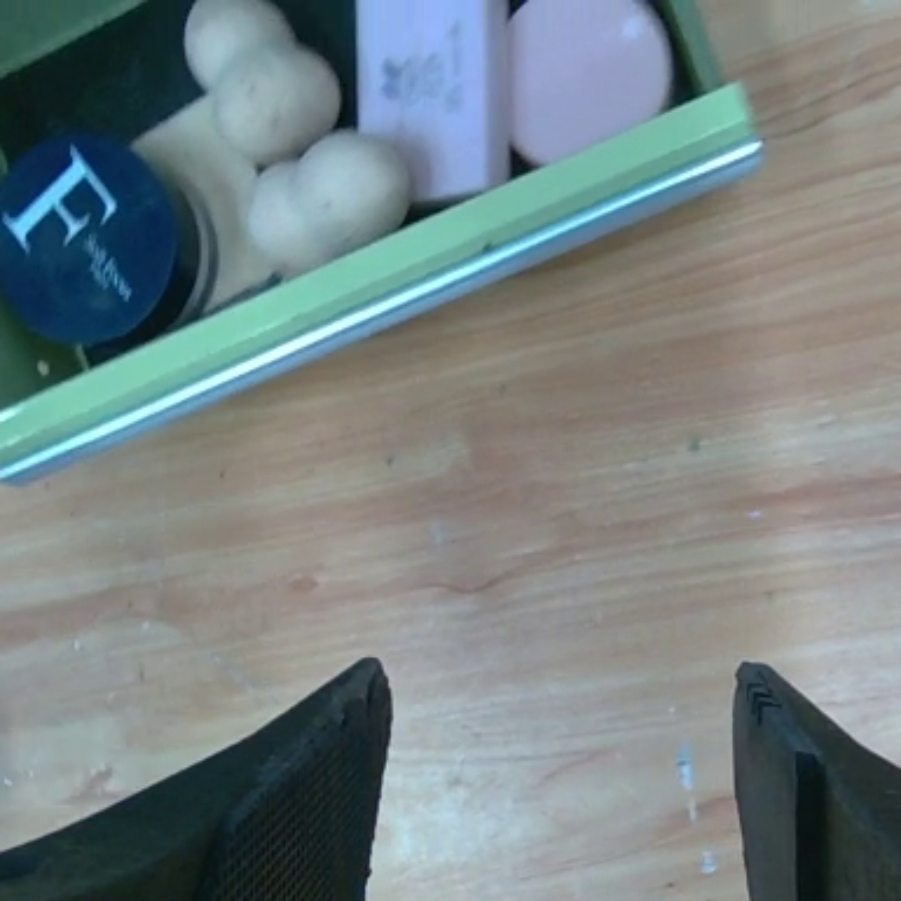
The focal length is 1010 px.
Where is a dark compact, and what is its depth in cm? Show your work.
Location: (99, 235)
Edge pixels: (101, 136), (101, 342)
Size in pixels = 342 - 136 = 206 px
True size ~ 6.2 cm
Distance = focal length * true size / size in pixels = 1010 * 6.2 / 206 = 30.4 cm
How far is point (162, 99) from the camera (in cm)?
33.6
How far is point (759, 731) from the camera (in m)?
0.120
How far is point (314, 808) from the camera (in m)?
0.108
